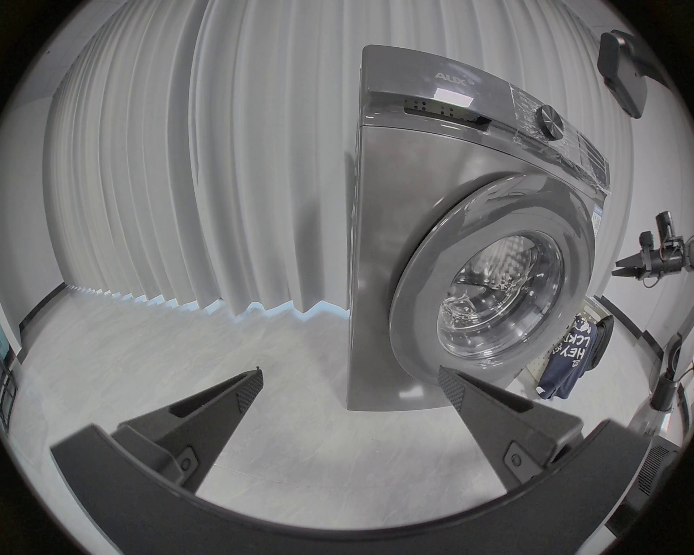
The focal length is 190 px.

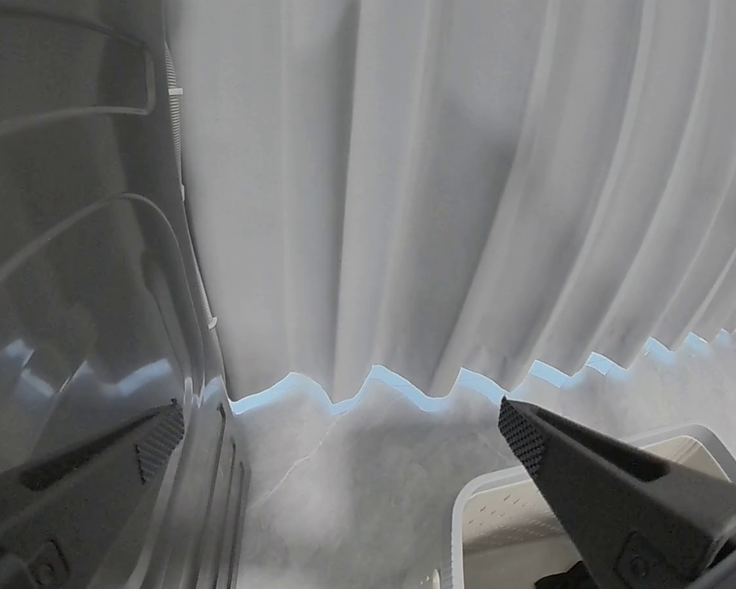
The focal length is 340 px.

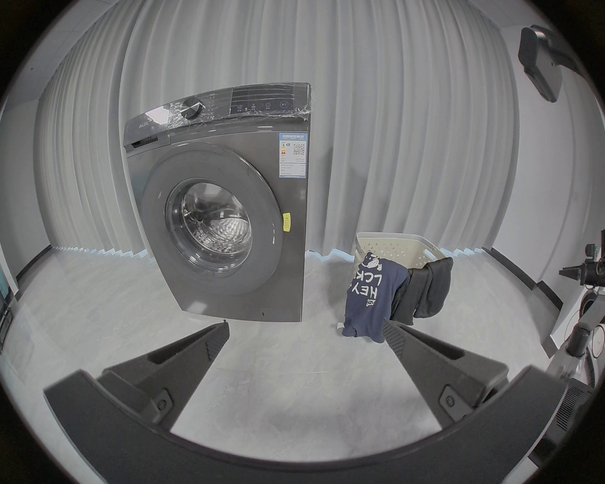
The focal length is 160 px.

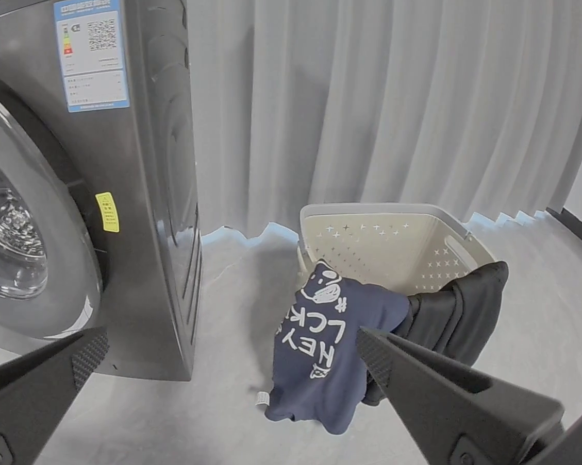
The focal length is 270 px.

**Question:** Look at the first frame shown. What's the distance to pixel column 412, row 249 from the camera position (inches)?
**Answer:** 10.6 inches

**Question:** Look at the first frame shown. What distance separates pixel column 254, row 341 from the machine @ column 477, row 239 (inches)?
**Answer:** 35.6 inches

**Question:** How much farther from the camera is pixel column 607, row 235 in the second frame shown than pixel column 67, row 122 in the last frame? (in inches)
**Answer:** 16.6 inches

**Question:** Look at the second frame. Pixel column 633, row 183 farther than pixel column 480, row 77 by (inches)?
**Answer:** 5.8 inches

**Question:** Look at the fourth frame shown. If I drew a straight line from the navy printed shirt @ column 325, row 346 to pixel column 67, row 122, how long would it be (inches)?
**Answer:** 17.5 inches

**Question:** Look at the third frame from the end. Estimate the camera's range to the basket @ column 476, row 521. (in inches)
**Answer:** 14.2 inches

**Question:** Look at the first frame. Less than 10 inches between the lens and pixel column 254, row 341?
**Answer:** no

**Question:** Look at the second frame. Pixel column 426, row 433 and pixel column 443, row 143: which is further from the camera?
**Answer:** pixel column 426, row 433

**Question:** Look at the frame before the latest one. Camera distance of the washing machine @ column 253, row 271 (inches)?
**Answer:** 19.0 inches

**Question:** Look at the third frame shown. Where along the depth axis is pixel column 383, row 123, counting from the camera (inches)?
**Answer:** 31.1 inches

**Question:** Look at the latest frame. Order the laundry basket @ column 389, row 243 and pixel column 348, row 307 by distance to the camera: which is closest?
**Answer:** pixel column 348, row 307

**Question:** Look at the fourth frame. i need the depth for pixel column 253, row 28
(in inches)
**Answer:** 23.1 inches

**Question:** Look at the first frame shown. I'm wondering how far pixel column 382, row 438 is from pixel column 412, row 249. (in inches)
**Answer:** 22.3 inches

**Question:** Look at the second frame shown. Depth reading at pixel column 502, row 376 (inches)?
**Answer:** 30.1 inches

